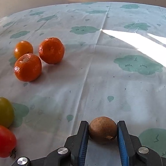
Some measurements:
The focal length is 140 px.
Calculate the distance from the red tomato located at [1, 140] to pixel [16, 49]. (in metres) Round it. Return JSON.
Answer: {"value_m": 0.16}
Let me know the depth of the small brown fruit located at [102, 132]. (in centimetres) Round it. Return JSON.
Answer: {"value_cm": 10}
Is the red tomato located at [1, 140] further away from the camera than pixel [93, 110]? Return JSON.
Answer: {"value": false}
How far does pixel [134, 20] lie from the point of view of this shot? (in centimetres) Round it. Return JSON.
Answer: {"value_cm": 30}
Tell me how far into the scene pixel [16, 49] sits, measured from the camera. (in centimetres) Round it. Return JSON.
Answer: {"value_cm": 21}
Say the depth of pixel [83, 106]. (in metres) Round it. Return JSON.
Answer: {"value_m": 0.14}
